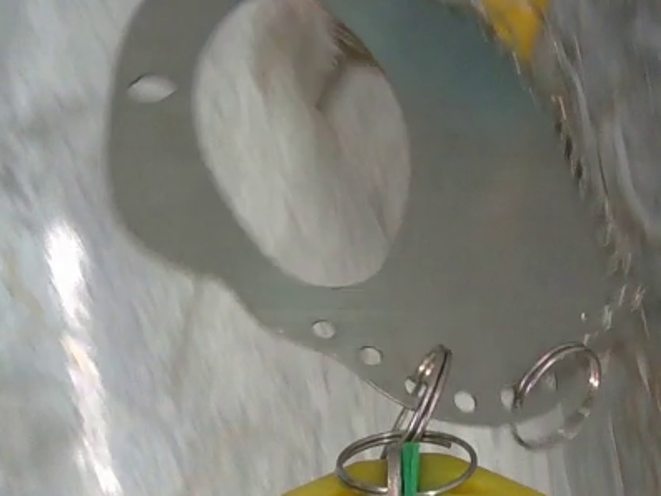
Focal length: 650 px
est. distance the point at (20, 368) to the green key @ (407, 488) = 7 inches
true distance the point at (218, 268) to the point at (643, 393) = 5 inches
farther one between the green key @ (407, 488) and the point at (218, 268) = the point at (218, 268)
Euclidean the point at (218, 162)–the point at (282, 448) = 4 inches
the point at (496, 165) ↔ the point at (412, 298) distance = 2 inches
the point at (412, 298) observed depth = 8 inches
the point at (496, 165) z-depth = 8 inches
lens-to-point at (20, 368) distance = 8 inches
